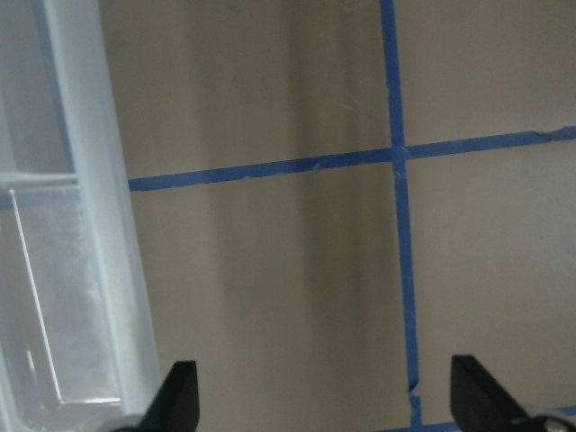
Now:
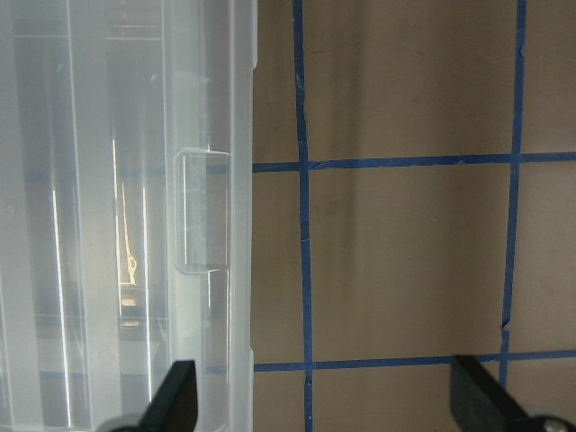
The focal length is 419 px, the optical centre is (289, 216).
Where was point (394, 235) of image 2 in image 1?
[235, 280]
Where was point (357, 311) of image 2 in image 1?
[200, 390]
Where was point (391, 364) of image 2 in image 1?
out of view
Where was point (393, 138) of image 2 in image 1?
[210, 140]
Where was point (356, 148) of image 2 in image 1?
[158, 160]
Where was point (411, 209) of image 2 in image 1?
[254, 241]
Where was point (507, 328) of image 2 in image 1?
[416, 393]
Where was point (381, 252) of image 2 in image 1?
[219, 306]
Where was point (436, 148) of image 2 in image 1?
[276, 149]
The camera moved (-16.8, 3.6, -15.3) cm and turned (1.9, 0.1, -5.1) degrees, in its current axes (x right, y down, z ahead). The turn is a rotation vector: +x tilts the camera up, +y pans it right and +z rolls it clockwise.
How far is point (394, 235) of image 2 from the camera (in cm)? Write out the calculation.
Same point in image 1: (235, 280)
Lens distortion: small
Corrected for the turn = (235, 280) rotated by (-1.9, -0.1, 5.1) degrees = (228, 289)
Shift in x = 228 - 394 = -166 px
Pixels from centre = 228 - 289 = -61 px
Depth = (focal length * move right - pixels from centre * move ahead) / shift = (419 * (-16.8) - (-61) * (-15.3)) / (-166) = (-7039.2 - 933.3) / (-166) = -7972.5 / (-166) = 48.0 cm
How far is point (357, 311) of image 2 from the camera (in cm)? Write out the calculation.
Same point in image 1: (200, 390)
Lens distortion: small
Corrected for the turn = (200, 390) rotated by (-1.9, -0.1, 5.1) degrees = (182, 398)
Shift in x = 182 - 357 = -175 px
Pixels from centre = 182 - 289 = -107 px
Depth = (focal length * move right - pixels from centre * move ahead) / shift = (419 * (-16.8) - (-107) * (-15.3)) / (-175) = (-7039.2 - 1637.1) / (-175) = -8676.3 / (-175) = 49.6 cm
